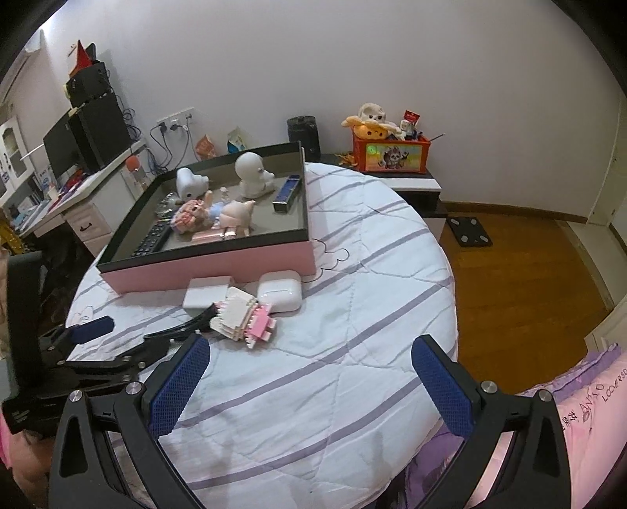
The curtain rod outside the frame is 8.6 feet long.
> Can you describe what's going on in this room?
A black gripper with blue pads reaches over a white striped quilt where a shallow box of figurines and small gadgets sits. A few small white and pink items lie in front of the box. Behind it are a desk with a monitor and speakers, a red box of plush toys and a brown floor by a plain wall.
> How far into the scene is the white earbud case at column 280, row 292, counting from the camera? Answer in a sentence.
It's 21.9 cm away.
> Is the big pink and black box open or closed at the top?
Open at the top
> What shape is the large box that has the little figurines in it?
It is a shallow rectangle.
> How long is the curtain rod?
The curtain rod is 8.6 feet long.
